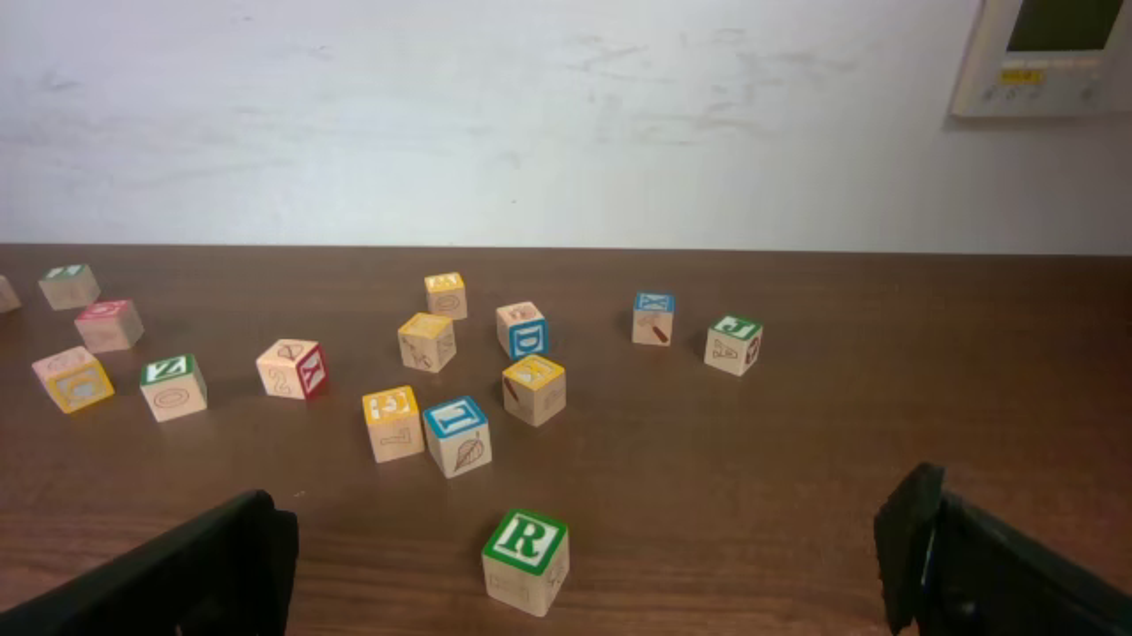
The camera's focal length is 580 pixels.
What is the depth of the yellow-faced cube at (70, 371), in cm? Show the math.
Real size ≈ 3.9 cm
Endpoints: (62, 352), (84, 405)
Size in the image = √((84 - 62)² + (405 - 352)²) = 57 px
Distance from the camera = focal length × real size / size in the image = 580 × 3.9 / 57 = 39.7 cm
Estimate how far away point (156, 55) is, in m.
0.55
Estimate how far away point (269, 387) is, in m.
0.40
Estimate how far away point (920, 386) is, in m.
0.41
